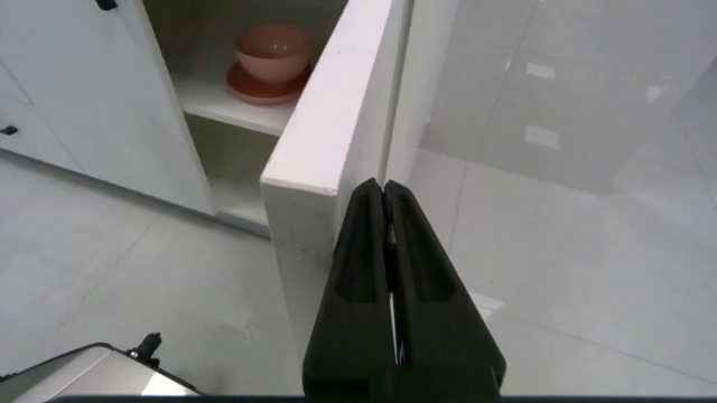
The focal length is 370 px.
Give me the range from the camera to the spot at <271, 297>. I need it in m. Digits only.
0.857

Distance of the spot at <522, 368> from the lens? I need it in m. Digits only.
0.778

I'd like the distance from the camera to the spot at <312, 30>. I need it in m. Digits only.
0.841

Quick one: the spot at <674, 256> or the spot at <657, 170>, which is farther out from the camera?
spot at <657, 170>

